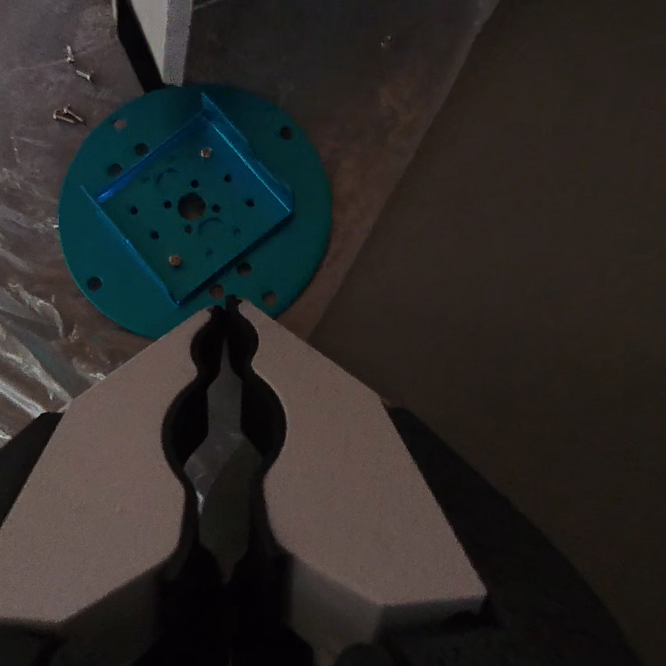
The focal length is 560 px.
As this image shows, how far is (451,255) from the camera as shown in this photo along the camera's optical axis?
0.165m

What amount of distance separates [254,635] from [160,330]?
0.272 feet

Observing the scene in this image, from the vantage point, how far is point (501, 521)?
8.1 centimetres

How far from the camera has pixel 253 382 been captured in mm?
105

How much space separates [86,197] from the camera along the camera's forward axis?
0.514 ft

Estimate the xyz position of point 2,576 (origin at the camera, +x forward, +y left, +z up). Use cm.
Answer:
(6.1, 4.1, -3.0)

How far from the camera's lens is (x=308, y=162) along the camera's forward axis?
166 mm

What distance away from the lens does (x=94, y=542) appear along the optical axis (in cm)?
6.7

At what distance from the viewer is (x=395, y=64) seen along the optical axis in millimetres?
182

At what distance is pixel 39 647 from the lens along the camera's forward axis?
0.055 metres

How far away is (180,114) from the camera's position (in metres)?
0.166

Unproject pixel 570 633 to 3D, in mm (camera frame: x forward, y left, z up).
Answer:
(67, -26, -34)

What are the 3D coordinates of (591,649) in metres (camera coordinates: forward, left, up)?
(0.066, -0.028, -0.035)
